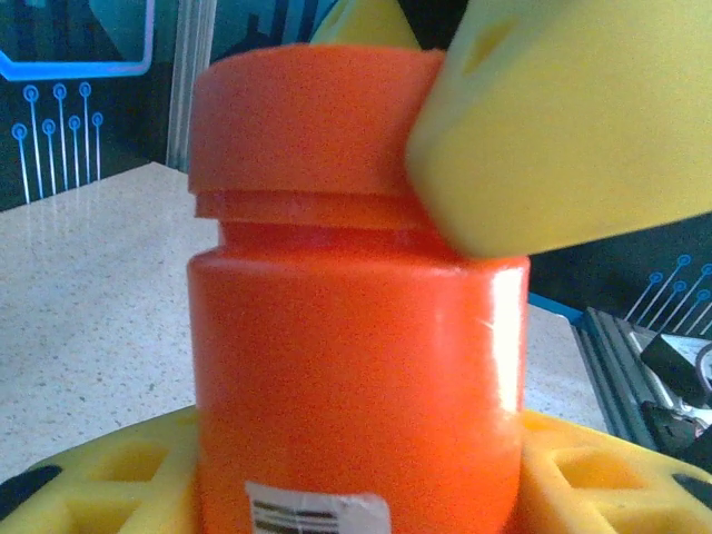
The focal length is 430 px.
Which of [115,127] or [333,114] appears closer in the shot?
[333,114]

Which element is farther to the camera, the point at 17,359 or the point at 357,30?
the point at 17,359

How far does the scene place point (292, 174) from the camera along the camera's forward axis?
0.152 feet

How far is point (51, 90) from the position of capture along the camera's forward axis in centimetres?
48.9

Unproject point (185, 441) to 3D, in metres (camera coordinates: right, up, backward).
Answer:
(-0.027, -0.028, -0.069)

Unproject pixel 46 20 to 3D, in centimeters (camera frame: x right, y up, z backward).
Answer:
(-32.8, 26.0, -45.4)

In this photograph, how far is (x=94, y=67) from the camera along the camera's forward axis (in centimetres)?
53.1

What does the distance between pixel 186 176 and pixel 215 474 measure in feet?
2.350

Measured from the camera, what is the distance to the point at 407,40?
11.4 cm

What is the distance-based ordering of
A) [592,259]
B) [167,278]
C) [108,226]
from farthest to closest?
[592,259] → [108,226] → [167,278]

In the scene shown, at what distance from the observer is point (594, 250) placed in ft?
2.160

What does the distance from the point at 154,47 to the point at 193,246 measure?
0.315 metres

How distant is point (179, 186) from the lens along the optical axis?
2.175ft

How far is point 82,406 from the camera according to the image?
1.022 feet

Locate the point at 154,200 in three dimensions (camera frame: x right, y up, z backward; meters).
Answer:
(-0.282, 0.092, -0.602)

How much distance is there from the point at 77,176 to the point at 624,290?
811mm

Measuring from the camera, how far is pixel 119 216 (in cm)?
54.3

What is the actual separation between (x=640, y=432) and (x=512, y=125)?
56.0cm

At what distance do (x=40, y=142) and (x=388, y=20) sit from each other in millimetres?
544

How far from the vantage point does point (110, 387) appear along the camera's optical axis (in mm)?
331

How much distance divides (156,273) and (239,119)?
0.465 m

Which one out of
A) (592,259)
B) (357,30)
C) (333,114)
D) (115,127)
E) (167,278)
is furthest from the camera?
(592,259)

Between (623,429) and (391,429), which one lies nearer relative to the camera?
(391,429)
